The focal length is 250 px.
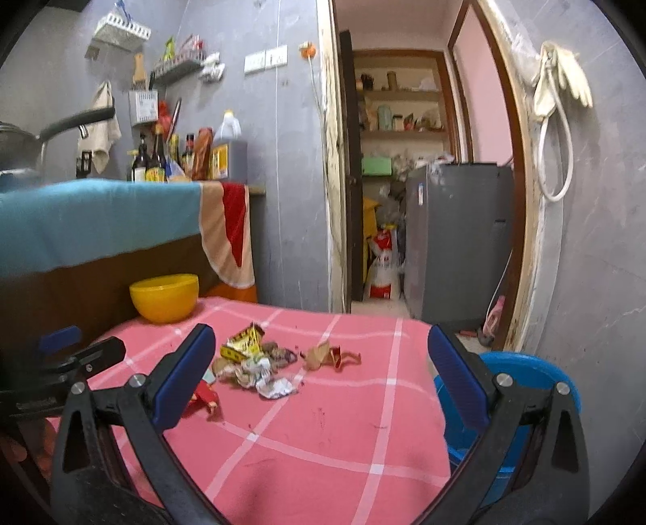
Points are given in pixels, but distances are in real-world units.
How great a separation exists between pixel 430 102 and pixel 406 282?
1567mm

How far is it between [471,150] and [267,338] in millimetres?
1875

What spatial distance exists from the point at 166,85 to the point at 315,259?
1065 millimetres

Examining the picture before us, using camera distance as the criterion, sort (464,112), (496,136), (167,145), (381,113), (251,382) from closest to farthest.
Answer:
(251,382) → (167,145) → (496,136) → (464,112) → (381,113)

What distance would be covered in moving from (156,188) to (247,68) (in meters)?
0.67

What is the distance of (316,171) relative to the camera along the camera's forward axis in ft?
2.43

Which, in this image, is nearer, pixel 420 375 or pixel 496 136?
pixel 420 375

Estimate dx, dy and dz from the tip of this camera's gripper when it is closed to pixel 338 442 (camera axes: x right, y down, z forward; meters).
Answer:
(0.016, 0.114, 0.031)

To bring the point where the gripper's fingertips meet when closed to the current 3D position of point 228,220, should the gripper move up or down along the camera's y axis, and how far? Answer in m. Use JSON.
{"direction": "up", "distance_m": 0.128}

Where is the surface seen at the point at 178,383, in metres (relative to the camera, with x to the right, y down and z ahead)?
(-0.048, 0.043, 0.067)

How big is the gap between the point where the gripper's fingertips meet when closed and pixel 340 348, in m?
0.21

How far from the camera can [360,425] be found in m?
0.17

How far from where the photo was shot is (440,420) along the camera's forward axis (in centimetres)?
17.4

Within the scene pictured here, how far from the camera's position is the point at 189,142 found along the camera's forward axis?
30.05 inches

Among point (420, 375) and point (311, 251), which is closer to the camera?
point (420, 375)

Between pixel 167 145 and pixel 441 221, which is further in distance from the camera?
pixel 441 221

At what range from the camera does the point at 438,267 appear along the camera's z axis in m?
1.05

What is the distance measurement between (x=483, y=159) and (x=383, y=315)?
48.66 inches

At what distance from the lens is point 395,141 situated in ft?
6.00

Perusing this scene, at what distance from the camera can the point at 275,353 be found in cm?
28.5

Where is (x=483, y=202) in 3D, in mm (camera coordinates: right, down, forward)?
(765, -249, 947)

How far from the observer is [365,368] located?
25.9 centimetres

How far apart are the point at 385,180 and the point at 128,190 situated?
5.551ft

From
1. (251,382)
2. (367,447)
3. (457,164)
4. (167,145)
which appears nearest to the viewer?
(367,447)

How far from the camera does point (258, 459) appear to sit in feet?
0.46

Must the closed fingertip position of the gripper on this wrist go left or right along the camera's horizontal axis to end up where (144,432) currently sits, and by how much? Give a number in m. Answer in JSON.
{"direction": "left", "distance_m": 0.047}

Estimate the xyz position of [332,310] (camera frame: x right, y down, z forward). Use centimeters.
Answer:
(4.8, 18.3, 83.5)
